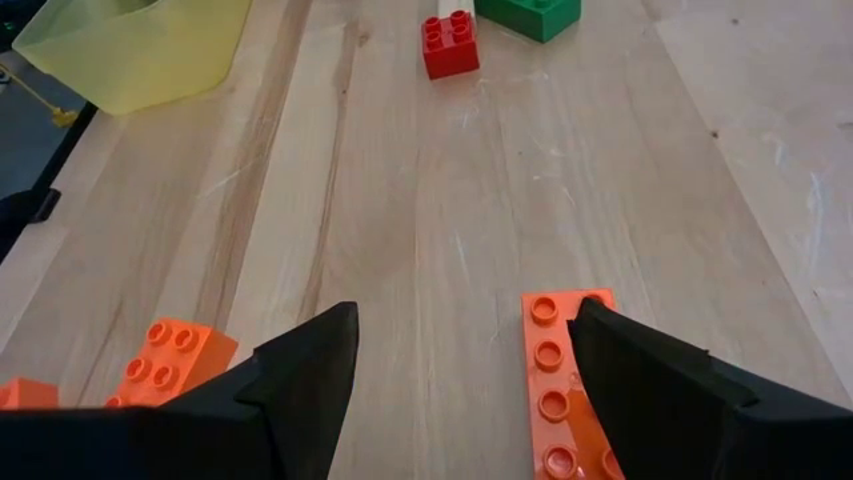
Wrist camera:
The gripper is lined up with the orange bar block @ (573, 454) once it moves 32 mm right and 45 mm down.
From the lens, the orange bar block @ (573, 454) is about 124 mm away.
